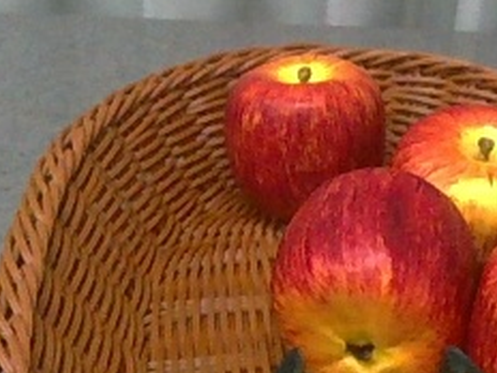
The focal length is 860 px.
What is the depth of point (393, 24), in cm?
67.3
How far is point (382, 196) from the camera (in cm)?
27.4
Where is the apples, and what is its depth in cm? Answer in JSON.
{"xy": [373, 275], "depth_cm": 25.6}
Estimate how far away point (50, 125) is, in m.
0.489
